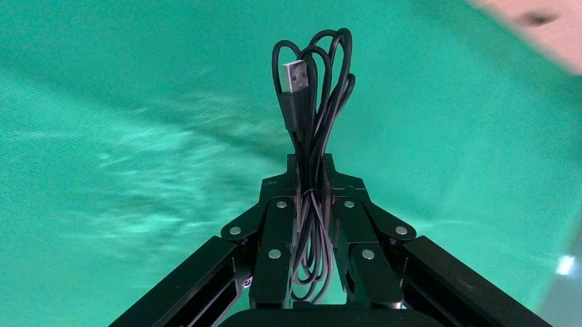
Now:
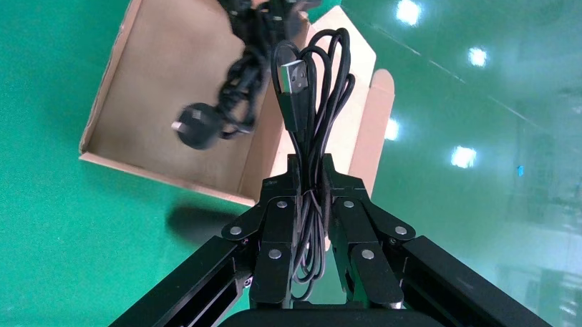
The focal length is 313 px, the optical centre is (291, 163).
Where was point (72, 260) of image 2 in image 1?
[387, 97]
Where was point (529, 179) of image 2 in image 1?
out of view
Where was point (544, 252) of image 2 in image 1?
out of view
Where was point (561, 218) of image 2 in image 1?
out of view
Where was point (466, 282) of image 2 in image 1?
on the gripper
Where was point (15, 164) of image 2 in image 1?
out of view
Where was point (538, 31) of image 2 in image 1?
out of view
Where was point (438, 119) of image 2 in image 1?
out of view
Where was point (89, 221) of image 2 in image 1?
[414, 46]
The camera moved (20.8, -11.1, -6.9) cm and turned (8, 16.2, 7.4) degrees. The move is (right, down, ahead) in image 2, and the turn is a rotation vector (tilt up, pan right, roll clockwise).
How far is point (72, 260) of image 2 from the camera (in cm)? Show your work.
Same point in image 1: (387, 97)
Lens distortion: small
Corrected for the turn = (387, 97) rotated by (-8, -16.2, -7.4) degrees = (289, 138)
Shift in x = 289 - 72 = 217 px
Pixels from centre = 289 - 291 = -2 px
Depth = (focal length * move right - pixels from centre * move ahead) / shift = (313 * 20.8 - (-2) * (-6.9)) / 217 = (6510.4 - 13.8) / 217 = 6496.6 / 217 = 29.9 cm
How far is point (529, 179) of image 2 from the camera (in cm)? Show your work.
Same point in image 1: out of view, so can't triangulate
Depth: about 80.8 cm
